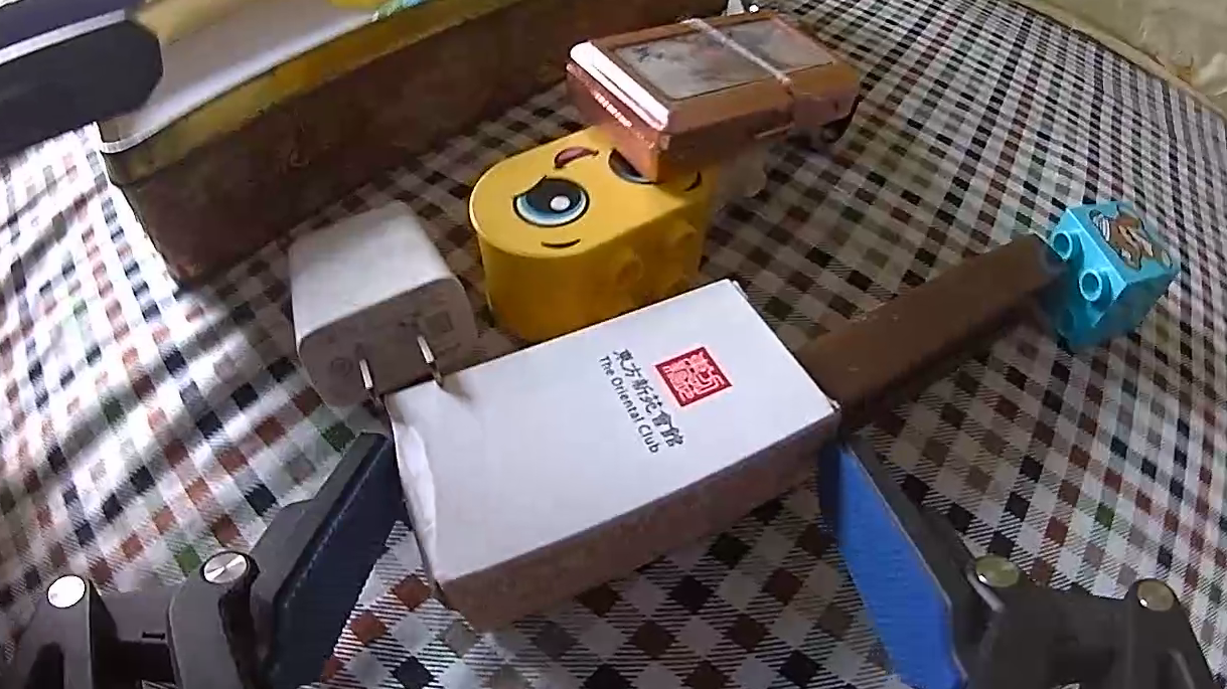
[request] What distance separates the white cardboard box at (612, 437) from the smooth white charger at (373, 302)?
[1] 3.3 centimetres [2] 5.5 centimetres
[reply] 2
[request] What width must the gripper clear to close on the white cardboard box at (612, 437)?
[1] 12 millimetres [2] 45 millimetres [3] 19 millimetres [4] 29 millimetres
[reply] 2
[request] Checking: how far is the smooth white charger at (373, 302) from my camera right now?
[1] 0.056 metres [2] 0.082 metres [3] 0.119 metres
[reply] 3
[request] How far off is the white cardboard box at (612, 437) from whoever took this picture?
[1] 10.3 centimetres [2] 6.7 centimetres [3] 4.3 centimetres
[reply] 1
